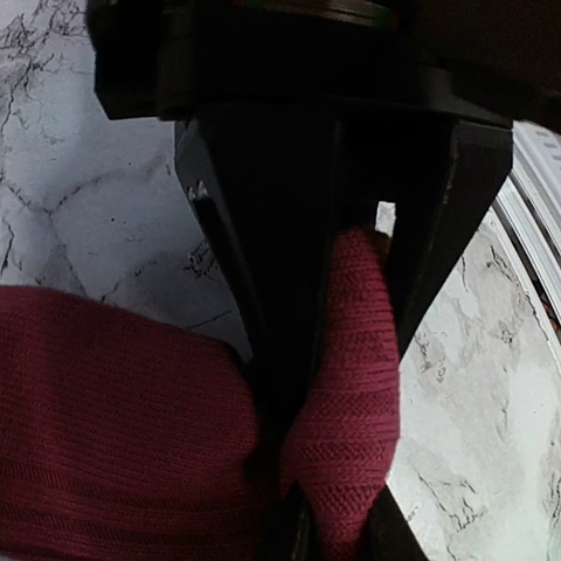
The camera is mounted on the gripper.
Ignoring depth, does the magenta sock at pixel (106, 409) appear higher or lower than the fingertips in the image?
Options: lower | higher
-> higher
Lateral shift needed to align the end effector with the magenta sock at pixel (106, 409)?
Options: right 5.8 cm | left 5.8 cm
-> left 5.8 cm
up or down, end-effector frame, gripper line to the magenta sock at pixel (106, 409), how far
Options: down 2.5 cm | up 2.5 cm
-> up 2.5 cm
